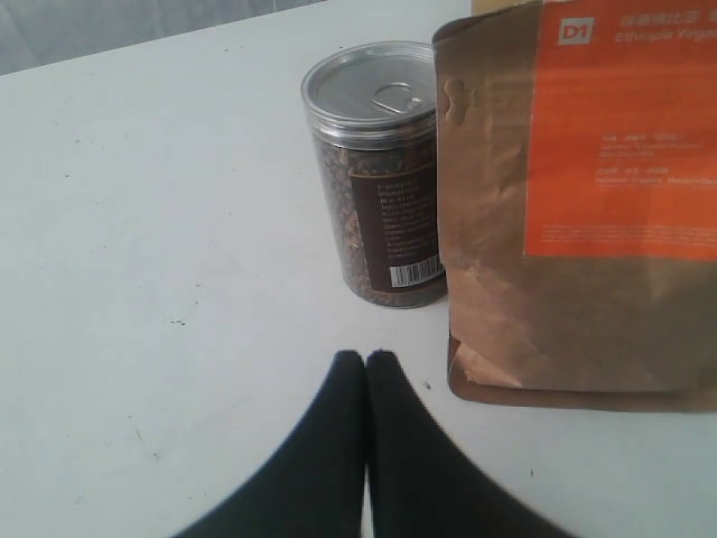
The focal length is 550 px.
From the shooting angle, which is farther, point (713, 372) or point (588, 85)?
point (713, 372)

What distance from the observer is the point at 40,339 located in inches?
12.98

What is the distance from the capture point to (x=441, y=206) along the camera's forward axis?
20.4 centimetres

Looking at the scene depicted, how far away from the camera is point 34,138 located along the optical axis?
0.52 meters

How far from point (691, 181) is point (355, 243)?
0.15m

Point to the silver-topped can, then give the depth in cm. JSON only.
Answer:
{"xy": [375, 168], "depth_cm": 23.9}

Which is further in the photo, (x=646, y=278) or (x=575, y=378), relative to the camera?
(x=575, y=378)

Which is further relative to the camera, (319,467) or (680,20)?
(680,20)

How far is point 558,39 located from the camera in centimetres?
15.9

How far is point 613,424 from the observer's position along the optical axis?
0.819ft

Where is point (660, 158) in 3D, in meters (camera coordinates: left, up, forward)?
(-0.096, 0.027, 0.175)

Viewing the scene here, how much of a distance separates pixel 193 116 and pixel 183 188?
116 millimetres

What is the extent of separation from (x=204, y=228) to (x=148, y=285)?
5.8 cm

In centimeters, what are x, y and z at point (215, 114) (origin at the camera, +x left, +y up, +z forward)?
(13.0, 11.9, 51.1)

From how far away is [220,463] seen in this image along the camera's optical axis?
25.7cm

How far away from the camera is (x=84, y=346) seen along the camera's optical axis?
0.32m

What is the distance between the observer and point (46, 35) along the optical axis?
653 millimetres

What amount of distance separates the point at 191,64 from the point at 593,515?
1.827 ft
